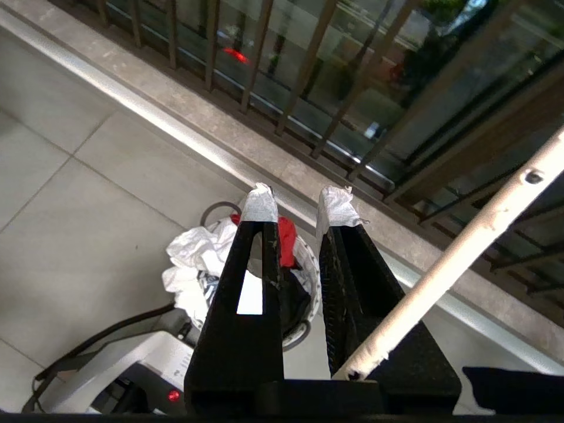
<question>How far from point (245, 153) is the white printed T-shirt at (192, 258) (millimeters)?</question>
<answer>429 millimeters</answer>
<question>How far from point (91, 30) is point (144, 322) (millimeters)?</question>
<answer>961 millimeters</answer>
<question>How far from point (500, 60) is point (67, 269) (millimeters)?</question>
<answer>1299 millimeters</answer>
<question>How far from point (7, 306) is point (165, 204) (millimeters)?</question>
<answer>589 millimeters</answer>
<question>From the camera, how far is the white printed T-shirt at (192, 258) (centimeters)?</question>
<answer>88.6 centimeters</answer>
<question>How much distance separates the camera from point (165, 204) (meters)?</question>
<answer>1.365 meters</answer>
